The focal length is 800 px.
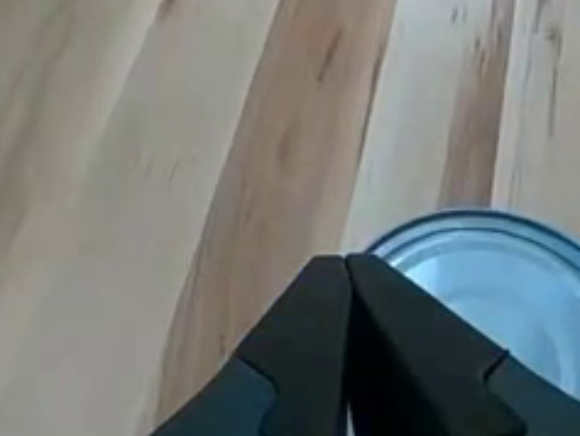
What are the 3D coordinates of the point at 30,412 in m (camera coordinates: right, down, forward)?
(-0.073, 0.054, 0.226)

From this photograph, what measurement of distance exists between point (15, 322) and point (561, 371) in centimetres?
15.4

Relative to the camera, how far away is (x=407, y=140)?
0.27 meters

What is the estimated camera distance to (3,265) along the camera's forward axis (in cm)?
24.6

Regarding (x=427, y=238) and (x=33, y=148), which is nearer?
(x=427, y=238)

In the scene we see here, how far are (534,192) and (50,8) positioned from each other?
189 millimetres

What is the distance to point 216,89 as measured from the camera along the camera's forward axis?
278 mm

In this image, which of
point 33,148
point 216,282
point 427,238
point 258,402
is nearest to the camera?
point 258,402

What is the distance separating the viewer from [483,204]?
0.845 ft

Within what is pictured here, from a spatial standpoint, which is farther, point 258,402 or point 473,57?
point 473,57

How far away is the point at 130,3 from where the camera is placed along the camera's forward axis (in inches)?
11.67

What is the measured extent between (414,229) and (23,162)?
133mm

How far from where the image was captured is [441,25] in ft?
0.96

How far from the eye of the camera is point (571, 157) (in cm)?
26.6

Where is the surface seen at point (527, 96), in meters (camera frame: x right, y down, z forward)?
(0.083, -0.043, 0.277)

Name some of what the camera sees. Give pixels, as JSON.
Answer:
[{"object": "round grey-lidded tin", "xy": [520, 349]}]

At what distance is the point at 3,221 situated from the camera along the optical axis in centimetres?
25.3

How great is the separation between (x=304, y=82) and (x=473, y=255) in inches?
3.89
